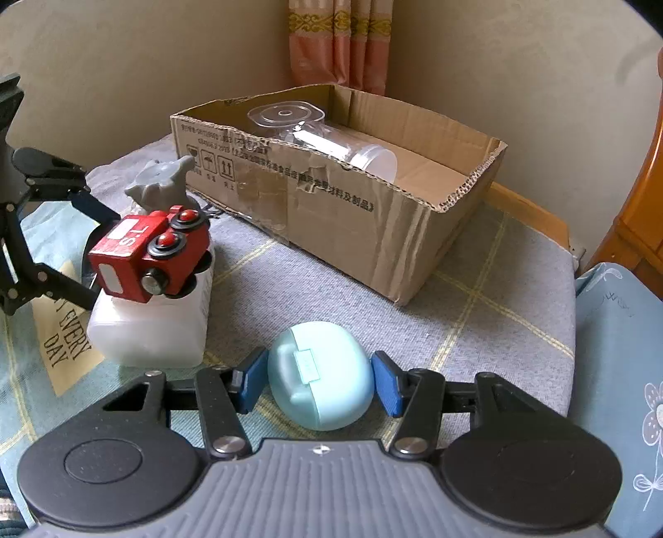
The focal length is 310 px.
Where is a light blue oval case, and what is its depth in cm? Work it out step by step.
Position in the image: (318, 371)
Edge pixels: (271, 390), (369, 361)
Size in the image = sqrt((369 - 271)^2 + (390 - 361)^2) = 102 px
True size ≈ 4.4 cm
Depth = focal length * true size / size in the image = 310 * 4.4 / 102 = 13.4 cm
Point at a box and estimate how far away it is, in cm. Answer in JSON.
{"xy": [385, 234], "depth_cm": 16.8}
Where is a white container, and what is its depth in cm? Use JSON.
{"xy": [160, 333], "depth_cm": 13.3}
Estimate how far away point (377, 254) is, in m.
0.181
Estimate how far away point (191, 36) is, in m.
0.459
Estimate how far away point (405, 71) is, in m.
0.768
